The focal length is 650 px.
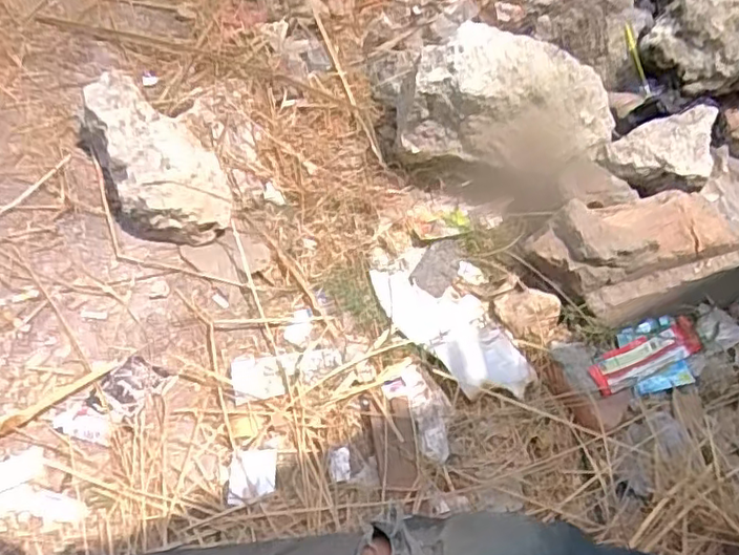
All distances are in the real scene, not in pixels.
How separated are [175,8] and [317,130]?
396mm

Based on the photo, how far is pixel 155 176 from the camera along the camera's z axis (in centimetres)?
97.1

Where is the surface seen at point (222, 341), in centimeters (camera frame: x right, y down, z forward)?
(-20.9, 9.1, 92.9)

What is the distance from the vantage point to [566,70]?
110.1cm

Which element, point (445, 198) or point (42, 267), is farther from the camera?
point (445, 198)

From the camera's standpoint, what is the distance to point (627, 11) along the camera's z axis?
123.7cm

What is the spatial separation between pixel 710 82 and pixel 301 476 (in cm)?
94.9

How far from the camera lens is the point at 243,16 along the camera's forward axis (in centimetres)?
129.9

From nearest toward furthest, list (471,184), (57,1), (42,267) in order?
(42,267) < (471,184) < (57,1)

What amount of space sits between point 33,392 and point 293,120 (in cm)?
61.5

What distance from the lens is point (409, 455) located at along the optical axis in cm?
81.6

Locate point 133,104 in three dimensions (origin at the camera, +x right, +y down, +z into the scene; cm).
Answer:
(-35.9, -26.4, 102.0)

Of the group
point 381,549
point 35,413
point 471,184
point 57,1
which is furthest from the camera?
point 57,1

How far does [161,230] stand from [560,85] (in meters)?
0.688

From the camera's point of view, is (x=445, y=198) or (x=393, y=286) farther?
(x=445, y=198)

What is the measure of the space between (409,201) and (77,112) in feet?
1.852

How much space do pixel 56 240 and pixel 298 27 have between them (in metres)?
0.631

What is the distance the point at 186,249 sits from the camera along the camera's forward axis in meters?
1.017

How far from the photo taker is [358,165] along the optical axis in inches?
44.67

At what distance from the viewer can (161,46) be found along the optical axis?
1.231m

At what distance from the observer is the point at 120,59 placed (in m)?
1.196

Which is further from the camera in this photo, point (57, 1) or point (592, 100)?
point (57, 1)

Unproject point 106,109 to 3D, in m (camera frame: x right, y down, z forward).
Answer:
(-0.391, -0.250, 0.996)
